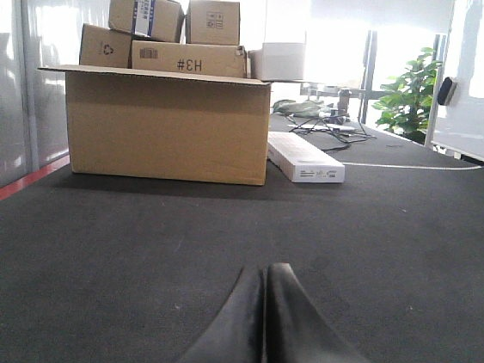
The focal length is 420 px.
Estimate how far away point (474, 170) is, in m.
1.37
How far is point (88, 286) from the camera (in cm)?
50.8
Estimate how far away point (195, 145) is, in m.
0.96
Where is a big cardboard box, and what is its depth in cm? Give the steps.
Position in the image: (148, 124)
Opposite edges: (67, 118), (267, 132)
Span in the image = sqrt((267 - 67)^2 + (132 - 118)^2) = 200 px
Physical span: about 43.8 cm
Depth = focal length * physical span / span in the image = 420 * 43.8 / 200 = 92.0 cm
